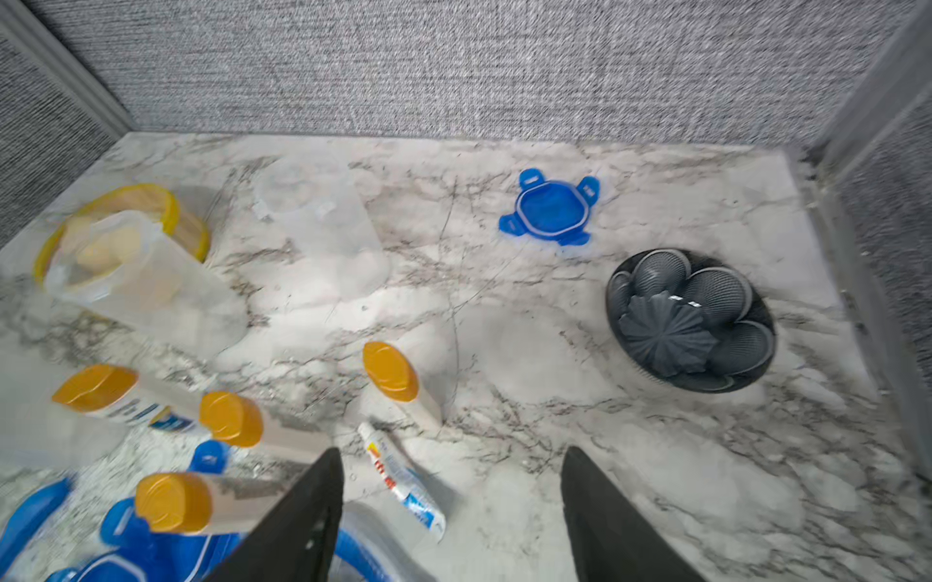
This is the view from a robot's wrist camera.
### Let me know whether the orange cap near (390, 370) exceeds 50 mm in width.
No

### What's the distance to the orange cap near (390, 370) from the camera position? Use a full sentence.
The distance between the lens and the orange cap near (390, 370) is 198 mm.

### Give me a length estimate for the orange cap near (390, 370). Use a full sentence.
From one end to the other, the orange cap near (390, 370) is roughly 44 mm.

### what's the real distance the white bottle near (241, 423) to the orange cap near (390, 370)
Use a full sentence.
As the crow flies, the white bottle near (241, 423) to the orange cap near (390, 370) is 95 mm.

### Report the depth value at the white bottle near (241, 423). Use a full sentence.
The white bottle near (241, 423) is at a depth of 197 mm.

